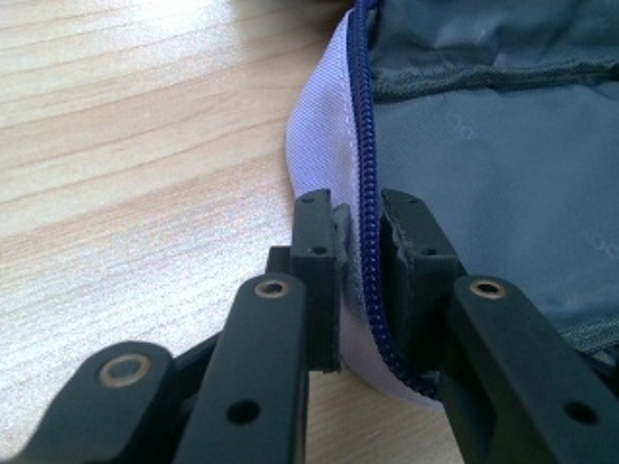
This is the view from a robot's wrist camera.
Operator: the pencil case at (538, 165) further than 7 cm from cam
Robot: yes
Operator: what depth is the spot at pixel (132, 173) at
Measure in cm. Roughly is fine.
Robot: 12
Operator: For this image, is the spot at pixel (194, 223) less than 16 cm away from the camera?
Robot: yes
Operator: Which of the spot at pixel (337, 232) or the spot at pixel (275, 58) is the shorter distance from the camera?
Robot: spot at pixel (337, 232)
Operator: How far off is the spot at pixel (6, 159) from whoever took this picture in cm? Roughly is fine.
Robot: 11
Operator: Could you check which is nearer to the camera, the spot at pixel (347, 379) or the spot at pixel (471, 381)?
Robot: spot at pixel (471, 381)
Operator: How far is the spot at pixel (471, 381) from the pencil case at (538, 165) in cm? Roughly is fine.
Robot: 8
